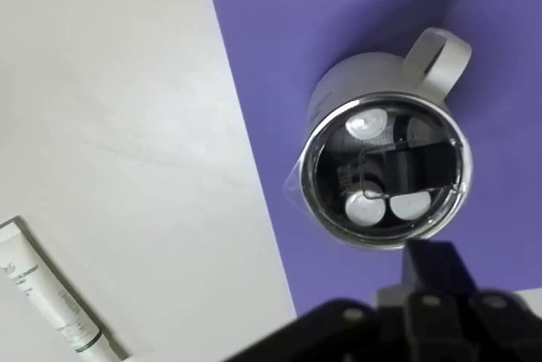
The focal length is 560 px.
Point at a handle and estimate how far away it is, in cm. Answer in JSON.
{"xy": [438, 57], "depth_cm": 26.6}
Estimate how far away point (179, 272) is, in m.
0.418
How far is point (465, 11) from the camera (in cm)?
33.3
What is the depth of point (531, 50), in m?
0.343
